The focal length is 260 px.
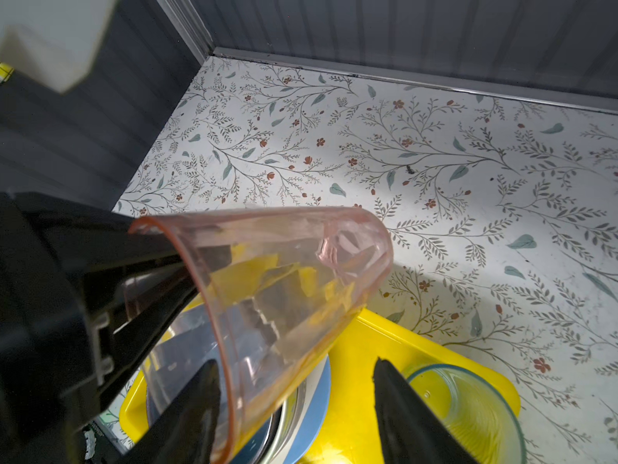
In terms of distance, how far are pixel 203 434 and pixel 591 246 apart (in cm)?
44.8

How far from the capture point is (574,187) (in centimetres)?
34.8

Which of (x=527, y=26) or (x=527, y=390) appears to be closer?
(x=527, y=390)

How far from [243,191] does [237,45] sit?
1.320 ft

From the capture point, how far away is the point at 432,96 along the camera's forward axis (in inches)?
17.38

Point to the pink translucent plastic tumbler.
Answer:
(283, 281)

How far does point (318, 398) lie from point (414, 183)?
309 millimetres

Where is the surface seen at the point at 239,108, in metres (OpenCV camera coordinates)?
(-0.153, -0.250, 0.554)

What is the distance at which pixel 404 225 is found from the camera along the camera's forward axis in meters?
0.389

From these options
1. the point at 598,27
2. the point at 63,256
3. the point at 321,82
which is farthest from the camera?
the point at 321,82

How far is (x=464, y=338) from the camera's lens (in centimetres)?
32.9

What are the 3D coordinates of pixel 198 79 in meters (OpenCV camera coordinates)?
(-0.272, -0.351, 0.620)

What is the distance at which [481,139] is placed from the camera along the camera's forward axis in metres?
0.398

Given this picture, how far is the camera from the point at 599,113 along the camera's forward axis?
1.203 feet

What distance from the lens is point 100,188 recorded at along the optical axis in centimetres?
57.9

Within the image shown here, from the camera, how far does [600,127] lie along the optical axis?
361 millimetres

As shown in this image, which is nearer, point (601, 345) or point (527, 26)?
point (601, 345)

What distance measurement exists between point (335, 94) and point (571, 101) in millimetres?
352
